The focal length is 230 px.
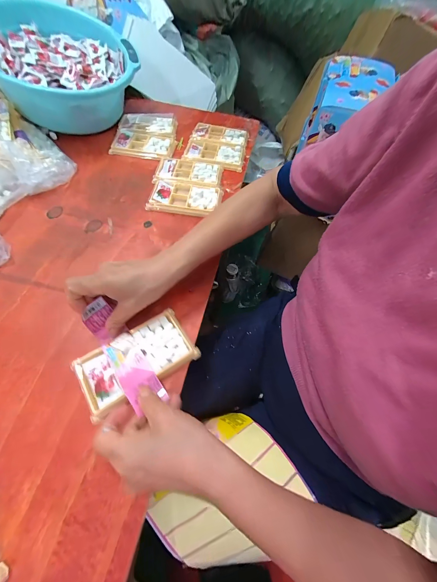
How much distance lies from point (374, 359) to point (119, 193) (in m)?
0.47

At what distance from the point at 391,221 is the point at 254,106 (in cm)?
118.2

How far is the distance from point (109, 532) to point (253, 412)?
0.21 metres

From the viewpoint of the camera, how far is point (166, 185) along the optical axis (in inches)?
17.58

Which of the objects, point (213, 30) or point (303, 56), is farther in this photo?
point (303, 56)

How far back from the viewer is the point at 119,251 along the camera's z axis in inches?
14.75

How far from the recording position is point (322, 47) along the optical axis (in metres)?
0.82

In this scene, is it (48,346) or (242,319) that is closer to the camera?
(48,346)

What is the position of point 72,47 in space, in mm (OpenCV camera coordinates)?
(-321, -536, 498)

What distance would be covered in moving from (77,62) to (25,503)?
0.76 metres

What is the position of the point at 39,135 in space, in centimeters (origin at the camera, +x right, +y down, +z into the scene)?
(-36.8, -32.0, 46.5)

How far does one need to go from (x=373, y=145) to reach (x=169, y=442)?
12.77 inches

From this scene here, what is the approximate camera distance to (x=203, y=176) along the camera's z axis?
0.46m

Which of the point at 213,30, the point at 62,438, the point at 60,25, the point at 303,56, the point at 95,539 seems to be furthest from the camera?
the point at 303,56

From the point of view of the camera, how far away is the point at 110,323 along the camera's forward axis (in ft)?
0.94

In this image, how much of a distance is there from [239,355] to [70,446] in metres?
0.24

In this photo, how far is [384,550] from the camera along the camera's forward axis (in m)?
0.18

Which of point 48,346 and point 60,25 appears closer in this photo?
point 48,346

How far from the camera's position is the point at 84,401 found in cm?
26.5

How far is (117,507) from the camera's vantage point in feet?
0.73

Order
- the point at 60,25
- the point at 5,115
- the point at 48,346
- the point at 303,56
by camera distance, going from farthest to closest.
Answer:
the point at 303,56 → the point at 60,25 → the point at 5,115 → the point at 48,346

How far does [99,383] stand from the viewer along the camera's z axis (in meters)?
0.26

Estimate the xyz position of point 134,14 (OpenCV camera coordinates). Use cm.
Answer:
(-20.8, -68.3, 55.8)
